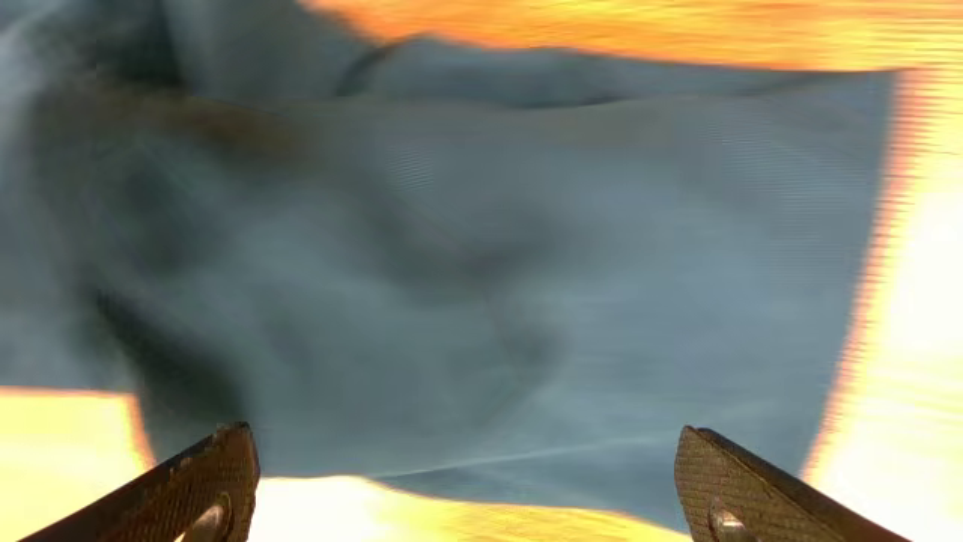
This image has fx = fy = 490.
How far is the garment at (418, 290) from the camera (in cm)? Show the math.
Real span ≈ 18.9 cm
Opposite edges: (395, 485), (448, 42)
Span in the image = √((448 - 395)² + (485 - 42)²) = 446 px
Distance from the camera = focal length × real span / span in the image = 490 × 18.9 / 446 = 20.8 cm
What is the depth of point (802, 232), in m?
0.167
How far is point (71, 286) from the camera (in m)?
0.219
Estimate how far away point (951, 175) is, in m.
0.155
